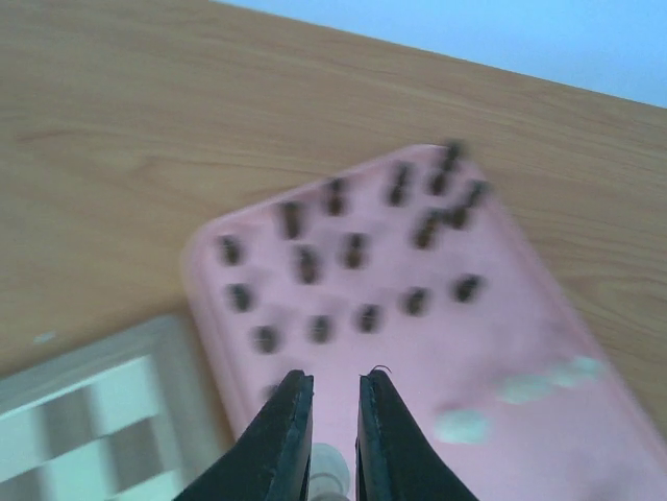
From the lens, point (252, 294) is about 277 millimeters away.
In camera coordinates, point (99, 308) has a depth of 272 millimeters.
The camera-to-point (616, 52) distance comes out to 329 millimeters.
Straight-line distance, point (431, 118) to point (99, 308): 295 millimeters.
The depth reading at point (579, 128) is 348 millimeters.
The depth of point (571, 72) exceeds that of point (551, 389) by 97 millimeters.
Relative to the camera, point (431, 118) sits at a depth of 348 millimeters.
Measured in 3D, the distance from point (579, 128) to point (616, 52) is 62 millimeters.
